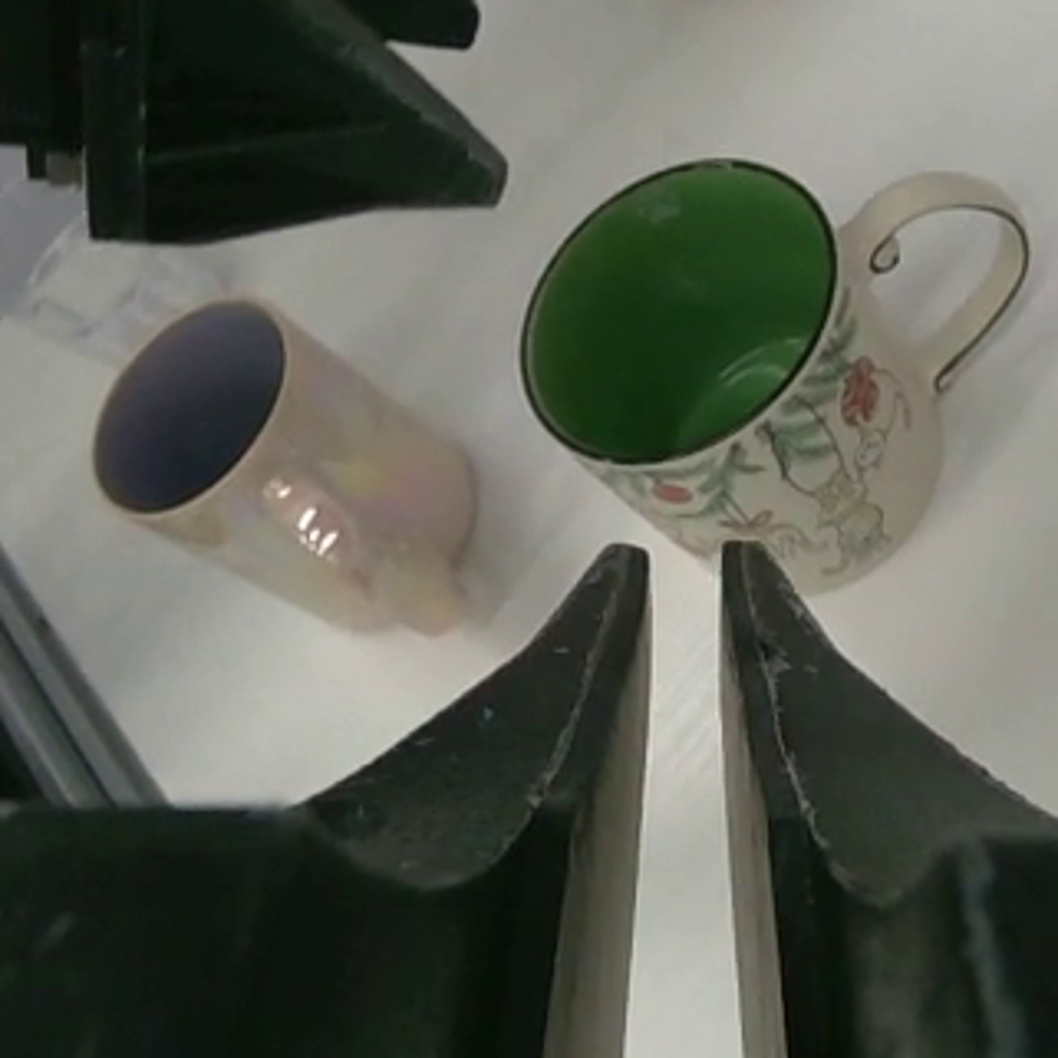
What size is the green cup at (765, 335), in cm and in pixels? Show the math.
Physical size ≈ 13.0 cm
Edges: (561, 247), (936, 410)
Apparent size = √((936 - 561)² + (410 - 247)²) = 409 px
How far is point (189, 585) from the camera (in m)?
0.557
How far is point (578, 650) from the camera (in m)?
0.106
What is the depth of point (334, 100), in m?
0.255
